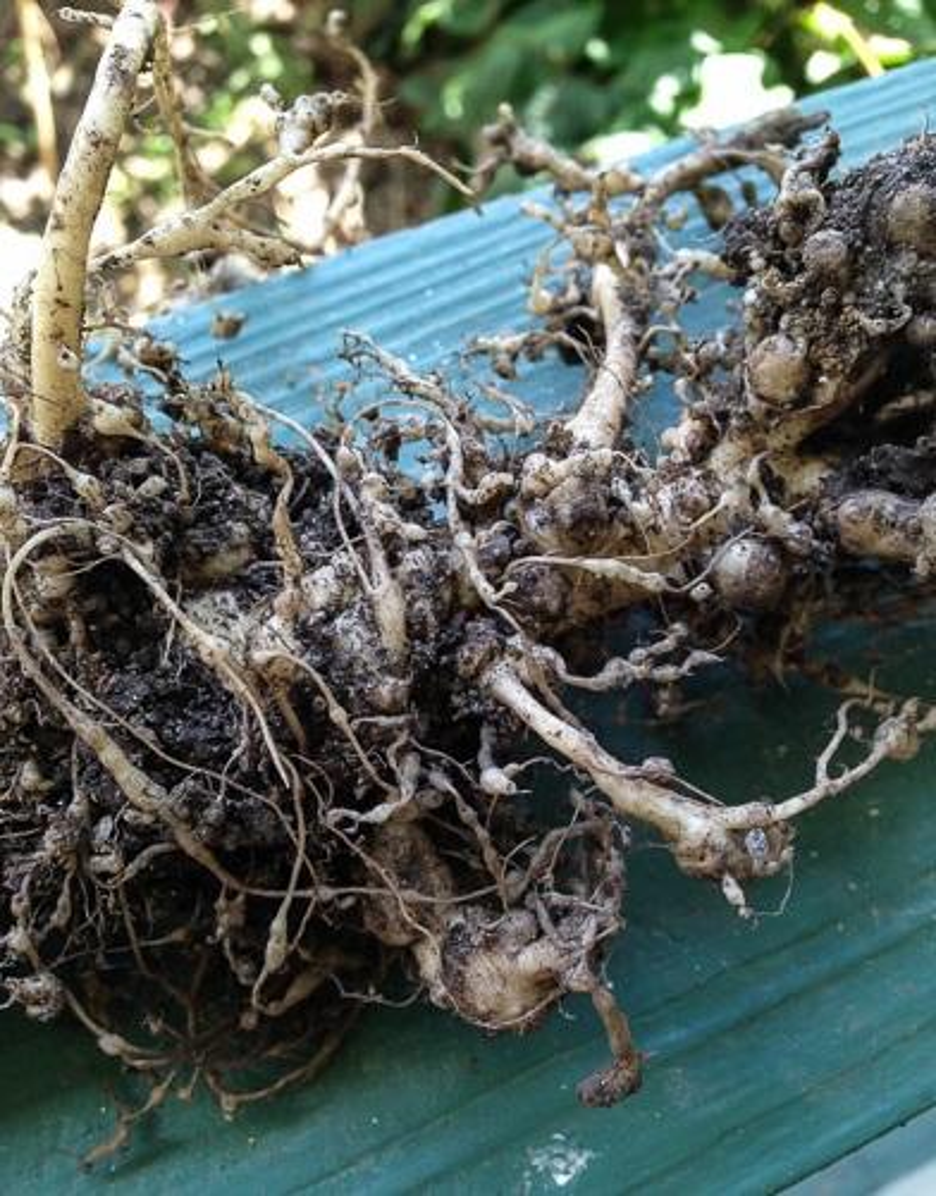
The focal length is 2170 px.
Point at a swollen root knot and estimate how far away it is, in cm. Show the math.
Location: (739, 851)
Edges: (676, 860), (791, 843)
Size in the image = √((791 - 676)² + (860 - 843)²) = 116 px
Actual size ≈ 1.7 cm
Distance from the camera = focal length × actual size / size in the image = 2170 × 1.7 / 116 = 31.8 cm
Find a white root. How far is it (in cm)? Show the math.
Location: (251, 189)
Edges: (94, 266), (419, 151)
Size in the image = √((419 - 94)² + (266 - 151)²) = 345 px
Actual size ≈ 5.4 cm
Distance from the camera = focal length × actual size / size in the image = 2170 × 5.4 / 345 = 34.0 cm
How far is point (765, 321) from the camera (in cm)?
35.5
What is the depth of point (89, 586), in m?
0.349
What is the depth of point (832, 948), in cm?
36.3
